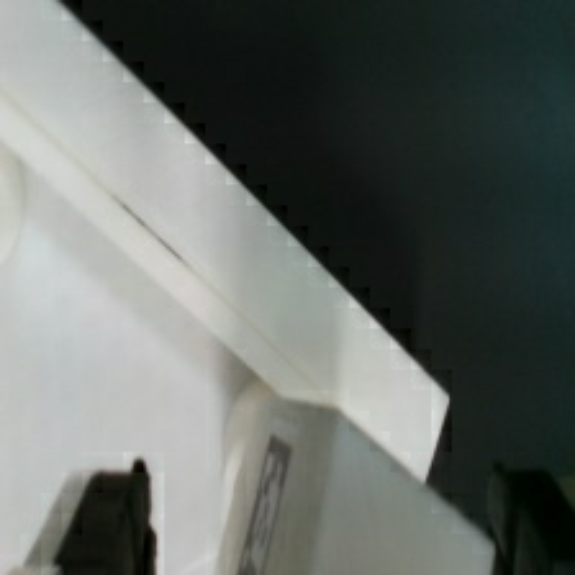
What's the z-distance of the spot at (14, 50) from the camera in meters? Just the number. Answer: 0.113
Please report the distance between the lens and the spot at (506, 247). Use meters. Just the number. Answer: 0.166
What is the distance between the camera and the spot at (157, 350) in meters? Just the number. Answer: 0.146
